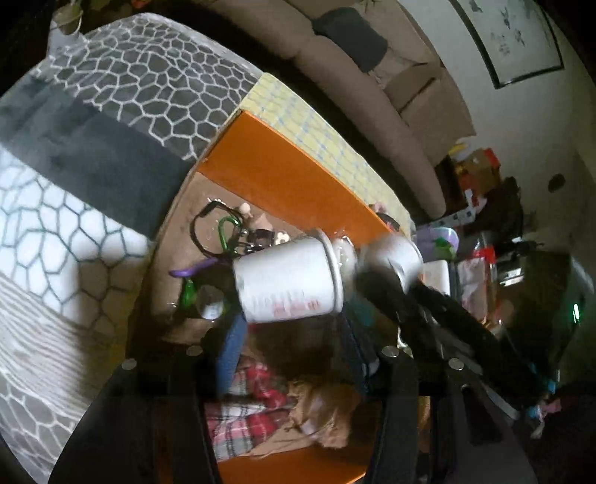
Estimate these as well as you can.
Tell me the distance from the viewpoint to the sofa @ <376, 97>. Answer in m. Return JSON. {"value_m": 0.86}
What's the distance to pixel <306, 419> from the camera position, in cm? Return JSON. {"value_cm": 19}
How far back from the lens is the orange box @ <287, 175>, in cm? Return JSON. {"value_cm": 21}
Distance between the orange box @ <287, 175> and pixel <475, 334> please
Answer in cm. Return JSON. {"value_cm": 22}
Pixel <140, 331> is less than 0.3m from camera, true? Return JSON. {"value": true}
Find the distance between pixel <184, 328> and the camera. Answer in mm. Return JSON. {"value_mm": 168}
